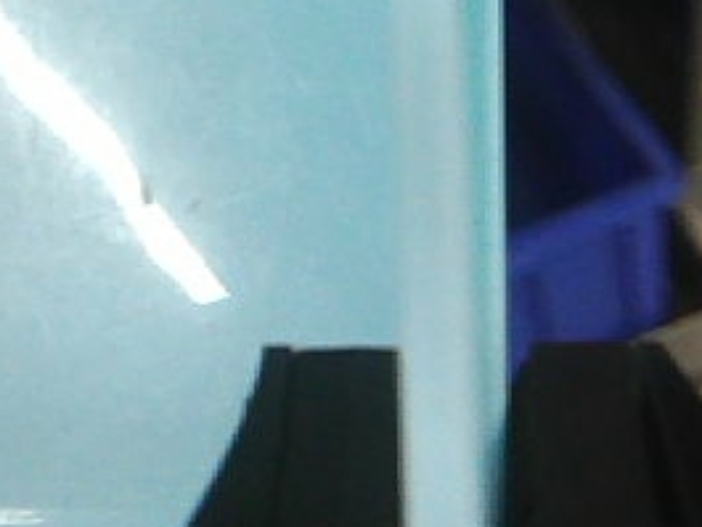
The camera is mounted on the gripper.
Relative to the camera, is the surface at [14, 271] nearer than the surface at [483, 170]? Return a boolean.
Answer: false
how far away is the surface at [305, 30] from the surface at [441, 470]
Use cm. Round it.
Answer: 13 cm
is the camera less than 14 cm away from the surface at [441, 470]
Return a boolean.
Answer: true
